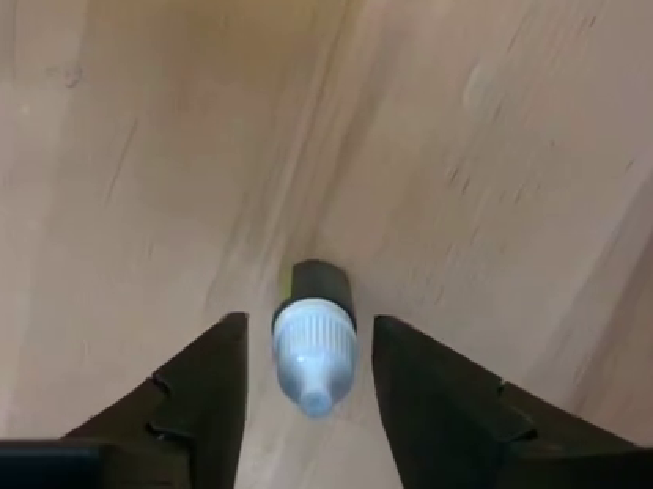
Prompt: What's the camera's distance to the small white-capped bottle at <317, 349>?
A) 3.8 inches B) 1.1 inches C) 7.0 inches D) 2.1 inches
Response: A) 3.8 inches

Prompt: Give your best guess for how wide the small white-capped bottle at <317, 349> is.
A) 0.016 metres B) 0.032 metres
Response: A) 0.016 metres

